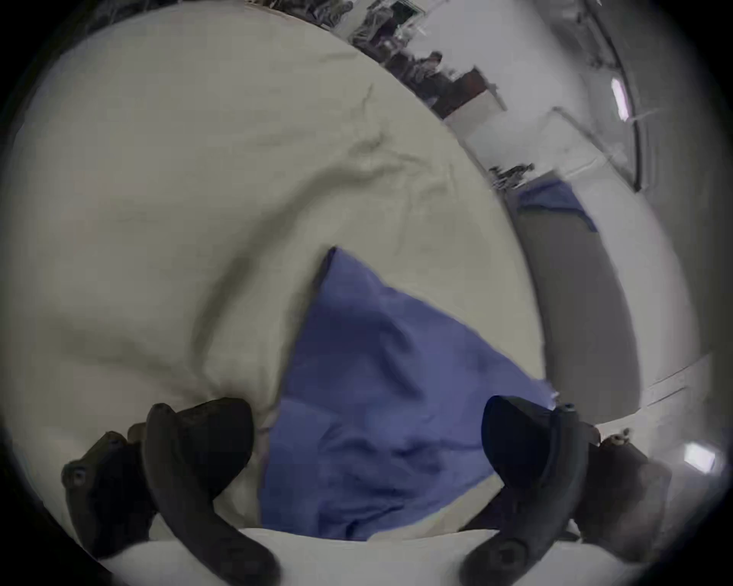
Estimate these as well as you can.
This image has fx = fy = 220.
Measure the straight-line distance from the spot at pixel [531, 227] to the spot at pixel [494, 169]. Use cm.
623.2 cm

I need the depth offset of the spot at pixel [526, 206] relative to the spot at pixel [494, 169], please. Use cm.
-421.7 cm

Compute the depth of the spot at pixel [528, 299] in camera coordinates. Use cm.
81.6 cm

